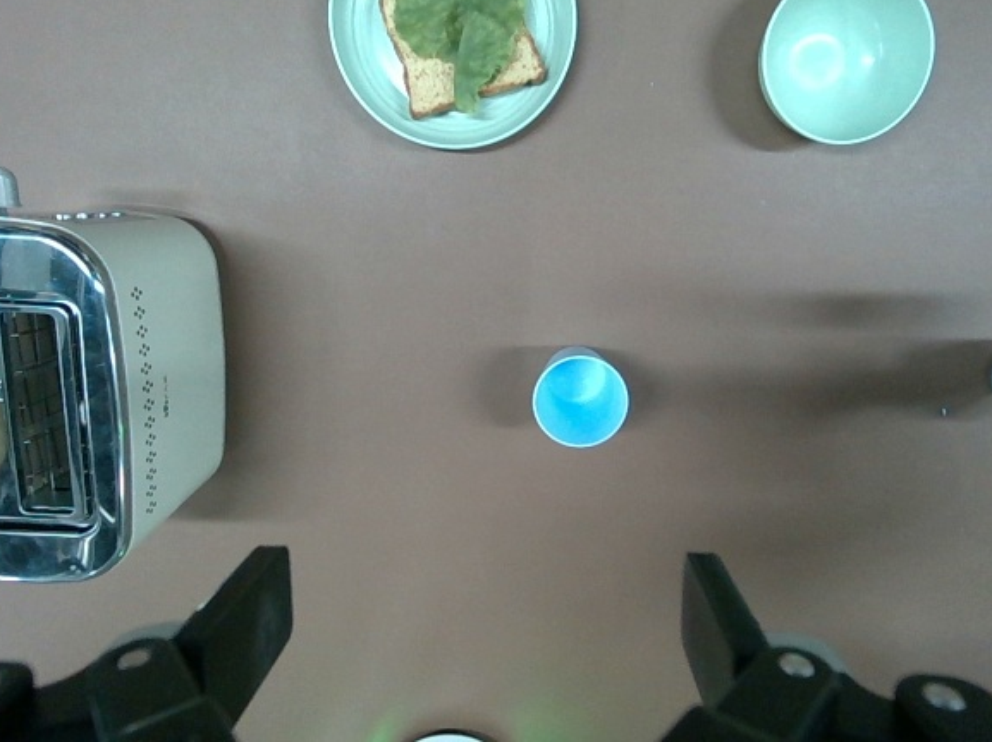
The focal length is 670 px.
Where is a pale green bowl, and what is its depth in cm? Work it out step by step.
Location: (846, 47)
Edges: (774, 16), (922, 89)
Size in pixels = √((922 − 774)² + (89 − 16)²) = 165 px
True size ≈ 13.2 cm
Depth = focal length × true size ÷ size in pixels = 670 × 13.2 ÷ 165 = 53.6 cm
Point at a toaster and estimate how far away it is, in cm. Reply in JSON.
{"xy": [98, 311], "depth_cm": 42.3}
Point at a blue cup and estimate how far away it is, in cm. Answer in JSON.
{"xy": [580, 397], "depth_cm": 61.3}
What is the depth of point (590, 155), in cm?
57.9
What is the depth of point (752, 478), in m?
0.645
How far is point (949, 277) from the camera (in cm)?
60.6
